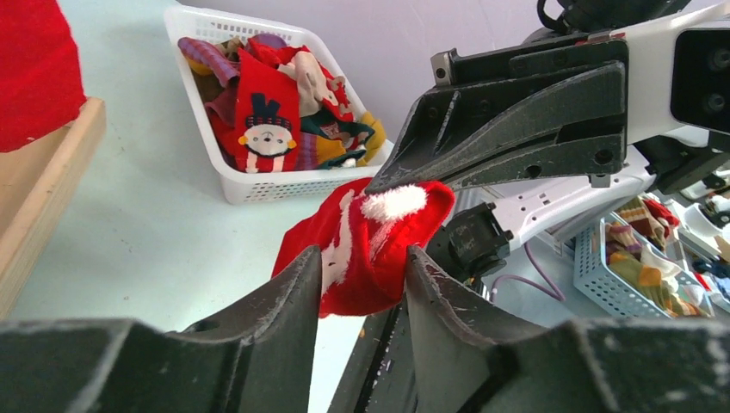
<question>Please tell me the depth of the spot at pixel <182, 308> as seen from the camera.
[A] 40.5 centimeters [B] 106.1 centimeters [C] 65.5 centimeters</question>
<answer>[A] 40.5 centimeters</answer>
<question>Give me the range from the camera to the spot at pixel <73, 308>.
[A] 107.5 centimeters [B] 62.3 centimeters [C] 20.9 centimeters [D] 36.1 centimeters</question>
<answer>[D] 36.1 centimeters</answer>
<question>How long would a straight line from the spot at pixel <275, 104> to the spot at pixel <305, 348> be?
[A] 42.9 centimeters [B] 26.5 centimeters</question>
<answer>[A] 42.9 centimeters</answer>
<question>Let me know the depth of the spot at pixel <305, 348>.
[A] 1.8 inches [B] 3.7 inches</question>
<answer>[B] 3.7 inches</answer>
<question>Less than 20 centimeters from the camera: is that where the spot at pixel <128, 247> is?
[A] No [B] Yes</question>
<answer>[A] No</answer>
